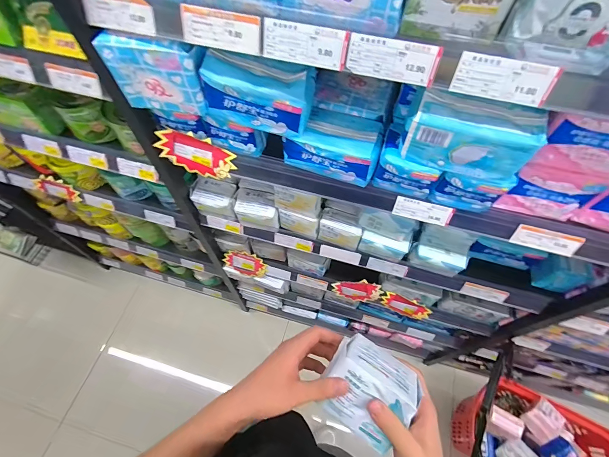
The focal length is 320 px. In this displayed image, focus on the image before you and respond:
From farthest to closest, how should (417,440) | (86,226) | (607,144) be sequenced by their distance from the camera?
(86,226)
(607,144)
(417,440)

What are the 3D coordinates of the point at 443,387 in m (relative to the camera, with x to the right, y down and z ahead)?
(0.677, 0.775, 1.538)

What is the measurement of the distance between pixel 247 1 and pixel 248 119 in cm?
16.3

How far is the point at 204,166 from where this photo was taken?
0.616 meters

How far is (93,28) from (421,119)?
17.44 inches

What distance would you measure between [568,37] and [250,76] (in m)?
0.353

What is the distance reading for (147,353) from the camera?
6.614ft

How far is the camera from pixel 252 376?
0.383 m

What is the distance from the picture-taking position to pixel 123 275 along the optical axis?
175.6cm

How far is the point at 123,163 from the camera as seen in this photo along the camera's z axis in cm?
73.1

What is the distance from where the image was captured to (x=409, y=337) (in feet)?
4.119

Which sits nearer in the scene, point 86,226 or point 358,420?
point 358,420

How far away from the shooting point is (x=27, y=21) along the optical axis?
0.508m

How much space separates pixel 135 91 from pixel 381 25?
14.66 inches

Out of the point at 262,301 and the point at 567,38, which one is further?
the point at 262,301

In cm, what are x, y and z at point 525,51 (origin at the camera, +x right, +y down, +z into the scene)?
(21.9, -17.5, 31.3)

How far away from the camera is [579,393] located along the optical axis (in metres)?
1.353

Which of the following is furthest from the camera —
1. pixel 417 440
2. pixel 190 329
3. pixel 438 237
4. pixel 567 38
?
pixel 190 329

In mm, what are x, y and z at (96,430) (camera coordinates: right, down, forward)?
(-995, 964, 1509)

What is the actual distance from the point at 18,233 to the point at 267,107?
1555 mm

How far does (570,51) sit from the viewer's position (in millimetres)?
303

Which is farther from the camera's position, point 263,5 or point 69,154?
point 69,154

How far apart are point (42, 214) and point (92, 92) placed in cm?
109.8
